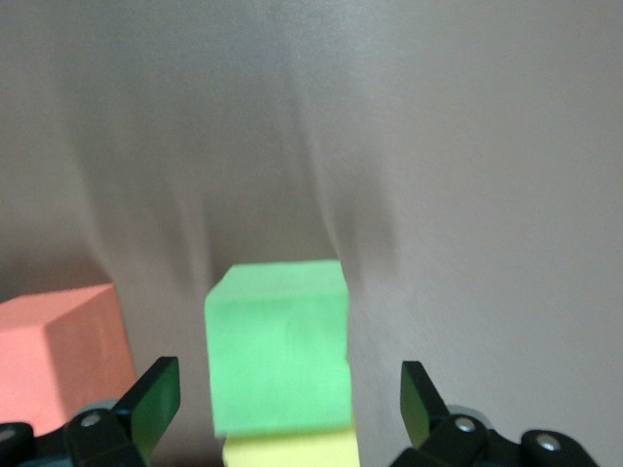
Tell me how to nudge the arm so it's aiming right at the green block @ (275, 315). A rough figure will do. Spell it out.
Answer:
One centimetre to the left, three centimetres up.
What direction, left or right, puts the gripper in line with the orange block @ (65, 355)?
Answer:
Left.
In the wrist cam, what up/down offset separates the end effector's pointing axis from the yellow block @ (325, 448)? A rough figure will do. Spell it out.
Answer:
Three centimetres down.
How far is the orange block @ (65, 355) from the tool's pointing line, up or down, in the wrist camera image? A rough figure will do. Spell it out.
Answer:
One centimetre up.
